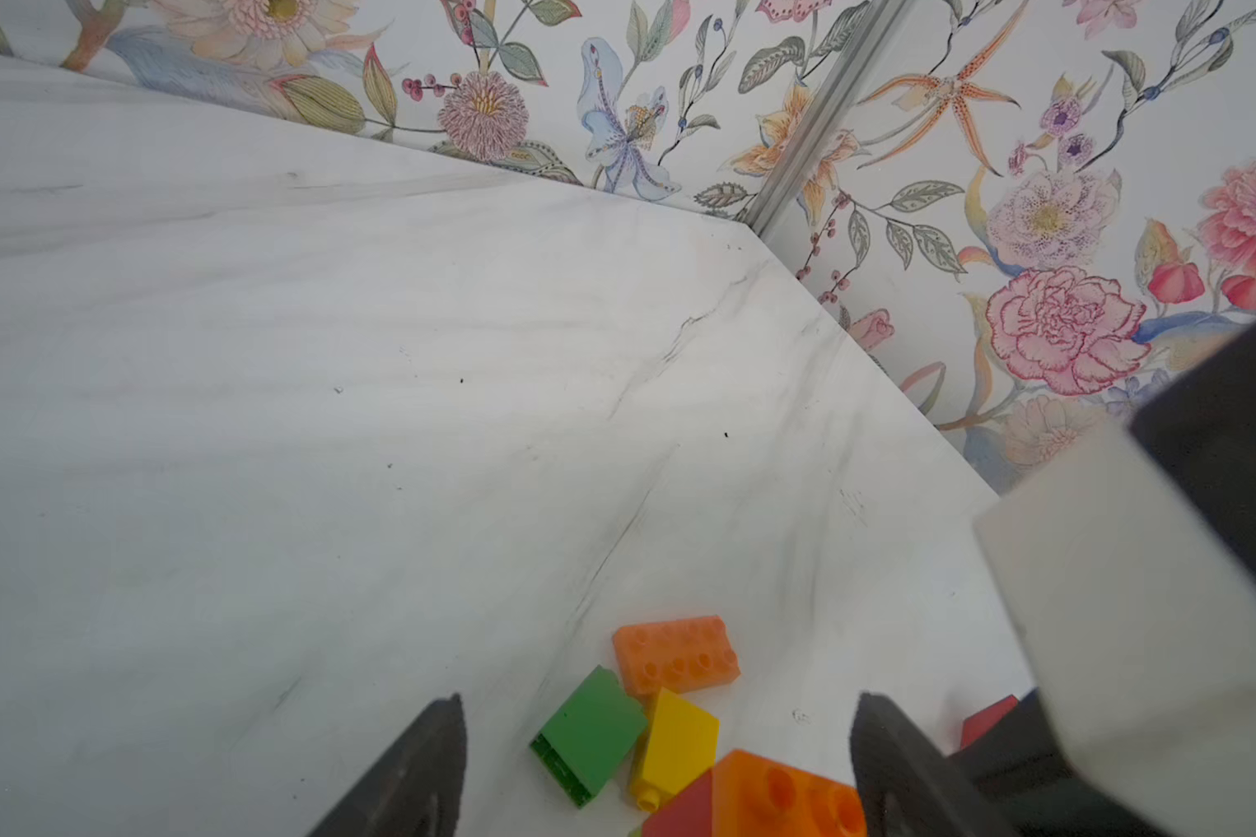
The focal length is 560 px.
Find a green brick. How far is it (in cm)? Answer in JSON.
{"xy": [584, 743], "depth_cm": 22.0}
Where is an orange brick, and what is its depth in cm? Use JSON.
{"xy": [666, 653], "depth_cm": 27.1}
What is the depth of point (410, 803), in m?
0.075
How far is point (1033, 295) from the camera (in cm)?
64.8
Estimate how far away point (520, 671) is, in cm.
24.3
